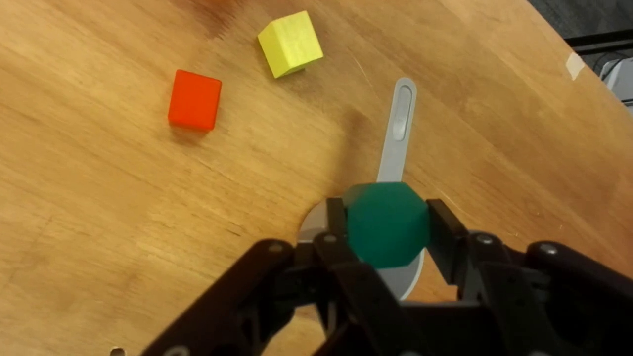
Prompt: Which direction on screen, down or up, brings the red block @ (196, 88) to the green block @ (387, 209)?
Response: down

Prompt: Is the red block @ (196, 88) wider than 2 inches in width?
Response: no

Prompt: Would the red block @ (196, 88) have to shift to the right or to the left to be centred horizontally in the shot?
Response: right

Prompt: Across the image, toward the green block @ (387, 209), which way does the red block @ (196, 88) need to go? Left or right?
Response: right

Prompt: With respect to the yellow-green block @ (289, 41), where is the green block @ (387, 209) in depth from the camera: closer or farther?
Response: closer

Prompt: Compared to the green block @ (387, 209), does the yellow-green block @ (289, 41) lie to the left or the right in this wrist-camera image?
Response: left

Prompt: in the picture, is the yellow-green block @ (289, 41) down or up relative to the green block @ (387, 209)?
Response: up

